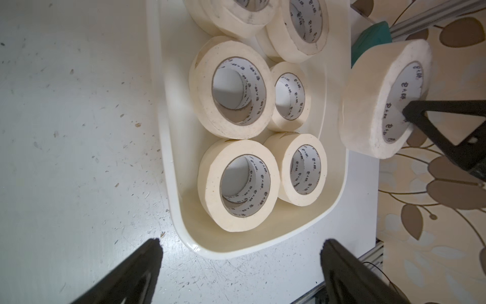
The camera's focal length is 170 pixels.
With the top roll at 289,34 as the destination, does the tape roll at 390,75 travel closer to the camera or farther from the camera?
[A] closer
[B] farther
B
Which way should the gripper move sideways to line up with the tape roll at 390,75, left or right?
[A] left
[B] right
B
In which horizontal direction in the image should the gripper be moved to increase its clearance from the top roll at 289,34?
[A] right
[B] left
B
